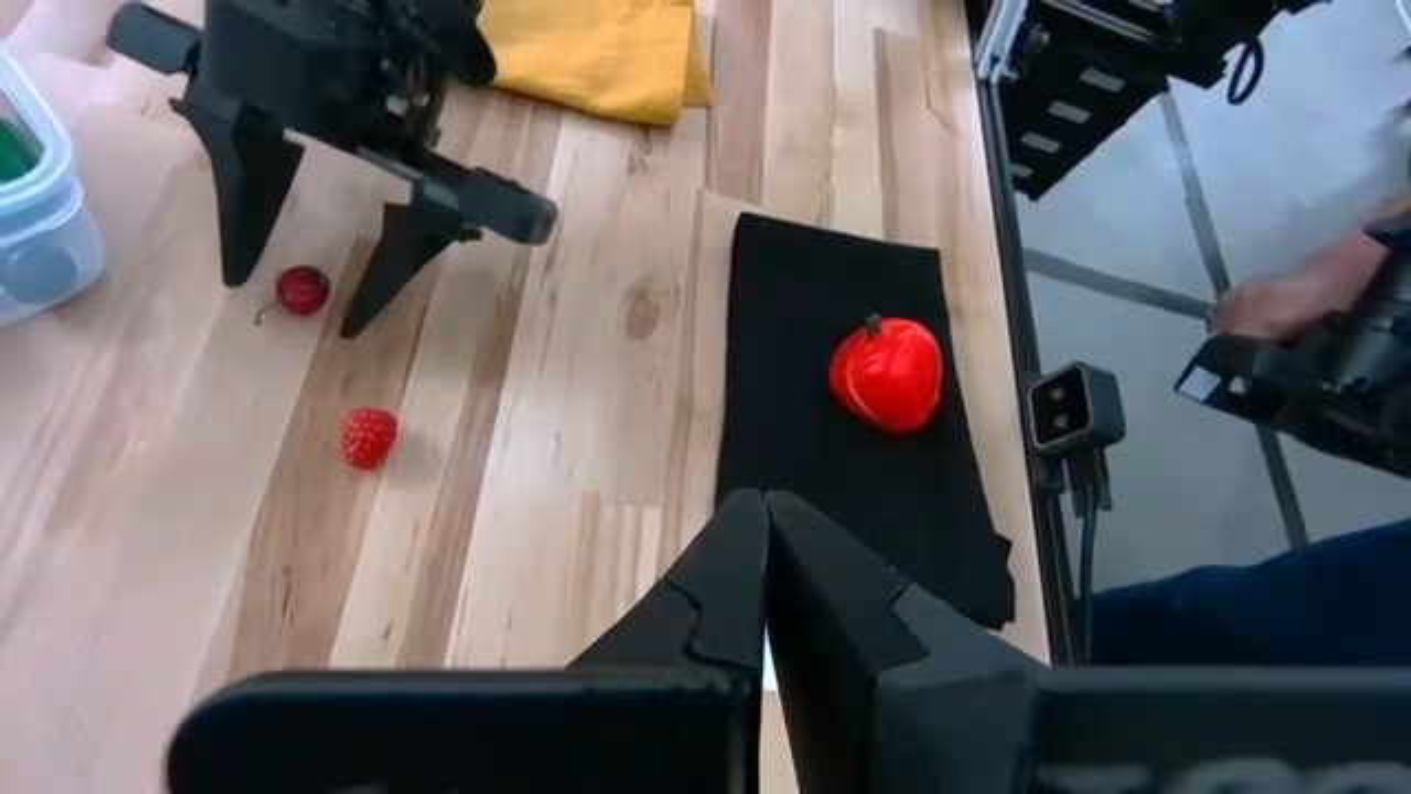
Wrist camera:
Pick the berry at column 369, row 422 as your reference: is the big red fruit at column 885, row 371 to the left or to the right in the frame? right
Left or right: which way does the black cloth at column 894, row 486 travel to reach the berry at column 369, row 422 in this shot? left
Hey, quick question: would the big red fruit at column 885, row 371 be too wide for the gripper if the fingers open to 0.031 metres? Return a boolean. true
